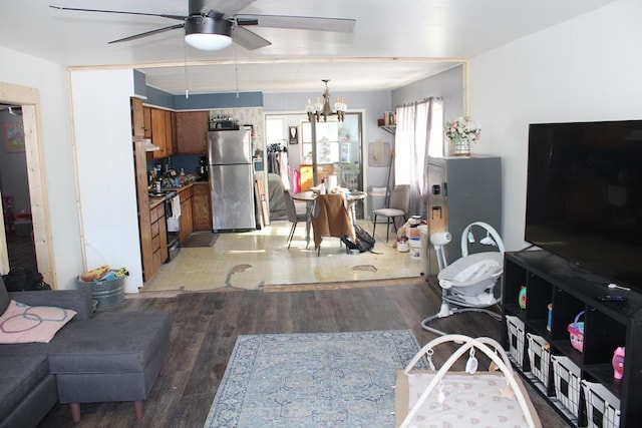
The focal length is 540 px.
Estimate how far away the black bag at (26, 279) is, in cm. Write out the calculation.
Opposite edges: (2, 276), (50, 288)
True size parallel to the image plane: about 37.0 cm
Apparent size = sqrt((50 - 2)^2 + (288 - 276)^2) = 49 px
Depth = focal length * true size / apparent size = 540 * 37.0 / 49 = 407.8 cm
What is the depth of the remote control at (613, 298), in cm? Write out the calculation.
Opposite edges: (597, 297), (626, 298)
True size parallel to the image plane: about 14.3 cm
Apparent size = sqrt((626 - 597)^2 + (298 - 297)^2) = 29 px
Depth = focal length * true size / apparent size = 540 * 14.3 / 29 = 266.3 cm
